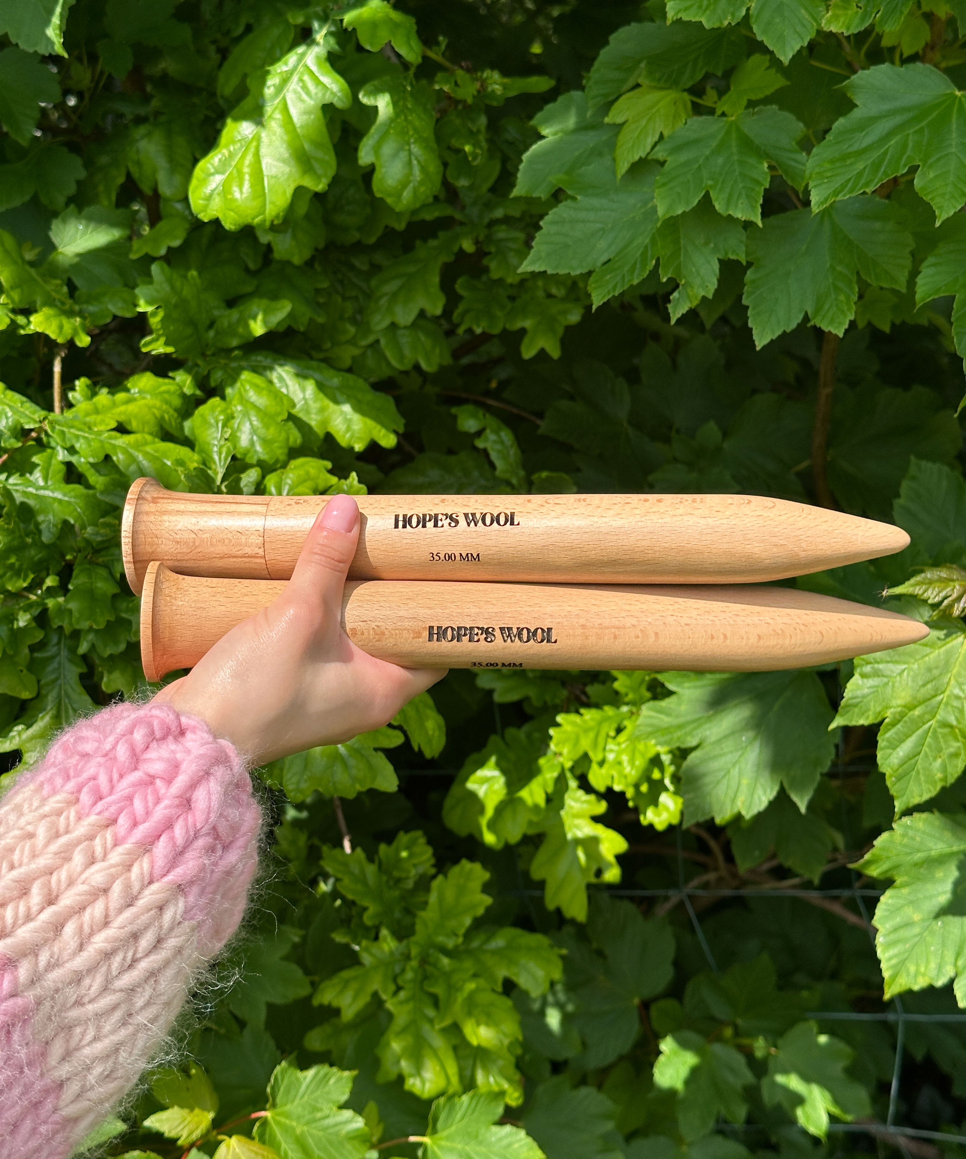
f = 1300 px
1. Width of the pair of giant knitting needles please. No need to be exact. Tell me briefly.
69 mm wide.
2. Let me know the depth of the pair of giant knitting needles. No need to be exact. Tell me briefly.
I'd say 541 mm.
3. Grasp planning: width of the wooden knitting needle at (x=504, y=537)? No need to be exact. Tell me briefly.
It's about 33 mm across.
